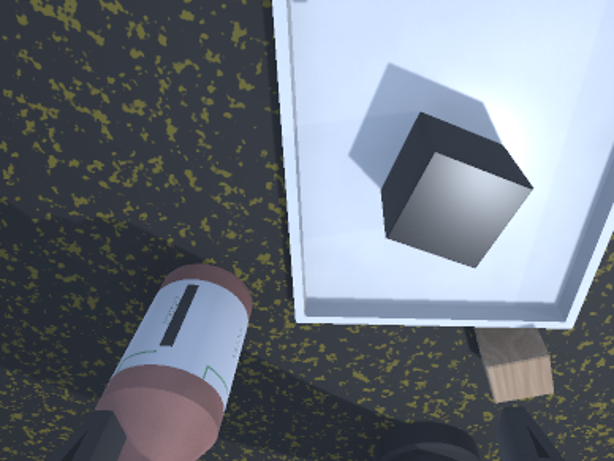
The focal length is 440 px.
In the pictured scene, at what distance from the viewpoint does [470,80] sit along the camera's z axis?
7.88 inches

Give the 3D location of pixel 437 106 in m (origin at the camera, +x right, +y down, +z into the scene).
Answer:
(0.063, -0.059, 0.209)

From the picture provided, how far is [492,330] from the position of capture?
0.915 ft

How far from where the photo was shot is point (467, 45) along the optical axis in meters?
0.192

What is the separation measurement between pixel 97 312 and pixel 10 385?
125 millimetres

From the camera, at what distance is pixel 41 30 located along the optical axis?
0.211 metres

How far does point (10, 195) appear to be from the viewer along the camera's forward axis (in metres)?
0.264

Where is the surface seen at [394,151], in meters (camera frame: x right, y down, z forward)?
(0.045, -0.040, 0.223)

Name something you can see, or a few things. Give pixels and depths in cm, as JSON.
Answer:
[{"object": "block", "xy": [515, 361], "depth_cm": 25.5}, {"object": "tray", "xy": [489, 76], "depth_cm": 19.8}, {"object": "bottle", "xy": [173, 388], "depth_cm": 20.8}, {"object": "cube", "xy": [451, 192], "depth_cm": 18.2}]

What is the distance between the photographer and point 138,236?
273 millimetres

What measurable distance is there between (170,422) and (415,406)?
210mm

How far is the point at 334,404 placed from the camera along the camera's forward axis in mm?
351

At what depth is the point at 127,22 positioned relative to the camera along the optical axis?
20.5 cm

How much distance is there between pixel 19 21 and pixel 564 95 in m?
0.252
